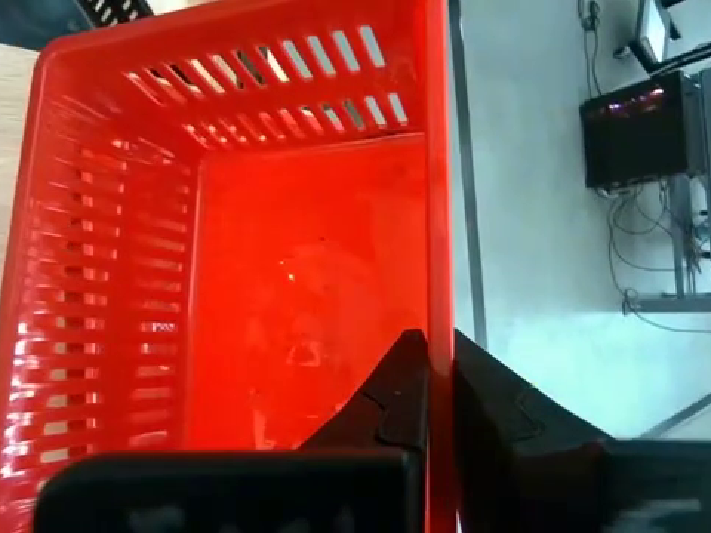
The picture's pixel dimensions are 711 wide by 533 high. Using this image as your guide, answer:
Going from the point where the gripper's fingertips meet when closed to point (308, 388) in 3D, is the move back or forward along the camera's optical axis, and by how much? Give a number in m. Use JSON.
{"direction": "forward", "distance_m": 0.079}

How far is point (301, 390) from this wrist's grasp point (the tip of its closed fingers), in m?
0.094

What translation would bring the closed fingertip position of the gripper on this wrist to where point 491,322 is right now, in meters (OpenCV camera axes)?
(0.450, 0.172, 1.532)

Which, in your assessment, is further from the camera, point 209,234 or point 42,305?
point 209,234

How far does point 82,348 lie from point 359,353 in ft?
0.319

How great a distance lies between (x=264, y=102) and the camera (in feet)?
0.603

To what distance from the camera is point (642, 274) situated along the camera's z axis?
231.9cm

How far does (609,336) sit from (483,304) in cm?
88.5

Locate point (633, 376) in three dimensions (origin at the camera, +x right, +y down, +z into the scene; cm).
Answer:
(132.9, 52.8, 221.8)

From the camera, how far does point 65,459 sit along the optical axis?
0.168m

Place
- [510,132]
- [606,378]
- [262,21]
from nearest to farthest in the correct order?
[262,21]
[510,132]
[606,378]

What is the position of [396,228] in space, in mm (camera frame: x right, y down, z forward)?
(16, -14, 186)

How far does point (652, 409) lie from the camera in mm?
2317

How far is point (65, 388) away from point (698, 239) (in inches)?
110.24

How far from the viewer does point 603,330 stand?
207.4 centimetres

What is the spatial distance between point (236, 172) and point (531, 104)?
6.149 ft

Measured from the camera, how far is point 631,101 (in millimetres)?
1926

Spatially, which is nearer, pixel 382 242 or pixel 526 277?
pixel 382 242

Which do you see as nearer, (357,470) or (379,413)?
(357,470)

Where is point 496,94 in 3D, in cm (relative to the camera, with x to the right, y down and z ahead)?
(51.1, -62.1, 171.2)

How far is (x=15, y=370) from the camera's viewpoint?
6.20 inches

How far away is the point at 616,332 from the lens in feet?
7.036

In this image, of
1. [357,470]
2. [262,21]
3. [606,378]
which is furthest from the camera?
[606,378]

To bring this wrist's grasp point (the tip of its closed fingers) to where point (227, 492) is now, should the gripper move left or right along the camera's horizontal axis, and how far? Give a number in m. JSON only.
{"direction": "left", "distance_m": 0.028}

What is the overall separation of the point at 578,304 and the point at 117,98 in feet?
6.802

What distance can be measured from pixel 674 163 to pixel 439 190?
216.4 cm

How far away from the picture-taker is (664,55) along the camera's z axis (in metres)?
2.237
